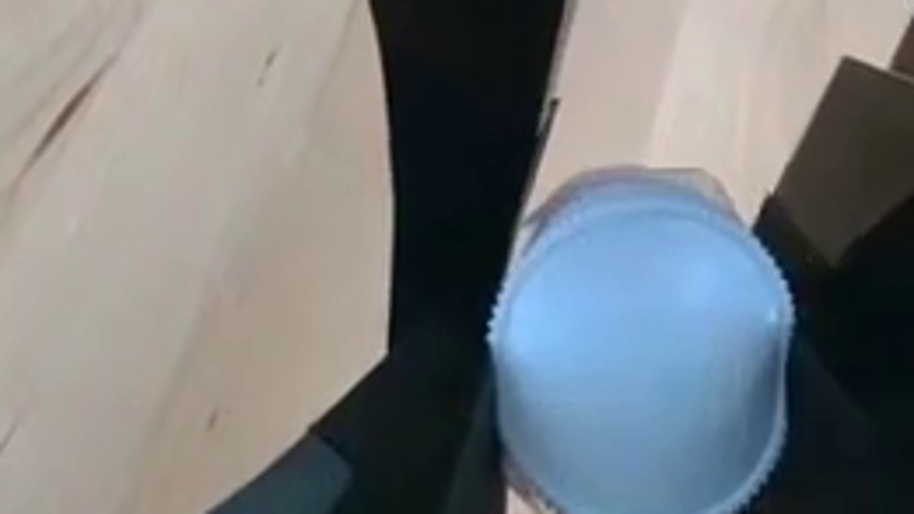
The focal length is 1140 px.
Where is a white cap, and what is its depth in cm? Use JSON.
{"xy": [642, 326], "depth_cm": 9.1}
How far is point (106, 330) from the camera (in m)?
0.260
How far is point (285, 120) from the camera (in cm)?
29.7
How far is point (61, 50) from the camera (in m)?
0.283
